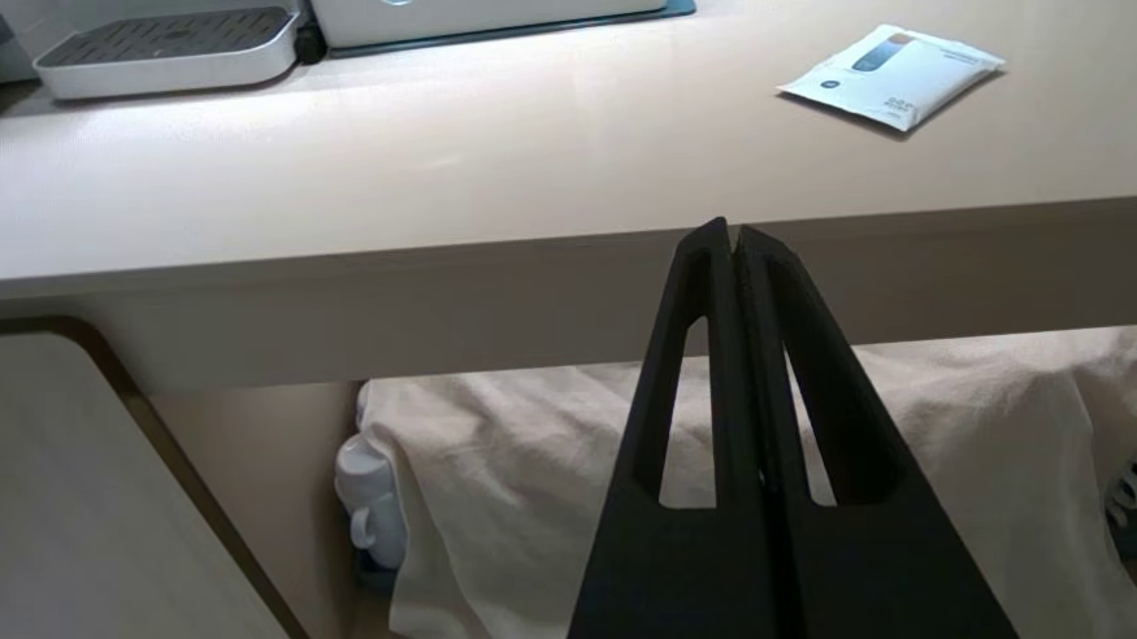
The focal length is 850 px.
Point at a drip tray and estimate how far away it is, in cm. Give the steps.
Pixel: (211, 48)
Endpoints: (35, 64), (293, 42)
Size in pixels = sqrt((293 - 35)**2 + (64 - 42)**2) = 259 px
True size ~ 18.9 cm
Depth = focal length * true size / size in pixels = 850 * 18.9 / 259 = 62.0 cm
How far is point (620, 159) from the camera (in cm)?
51.1
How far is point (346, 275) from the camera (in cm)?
46.5
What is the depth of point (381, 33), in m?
0.67
